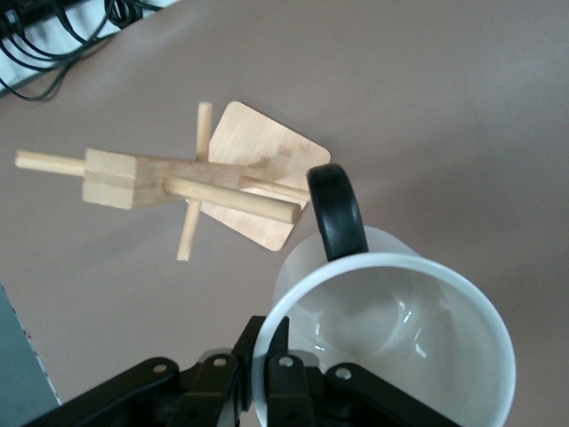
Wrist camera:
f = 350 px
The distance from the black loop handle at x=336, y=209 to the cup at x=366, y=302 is 84 mm.
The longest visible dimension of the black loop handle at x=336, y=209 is 36 mm.
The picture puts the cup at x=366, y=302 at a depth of 187 mm.
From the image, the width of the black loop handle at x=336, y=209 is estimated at 16 mm.
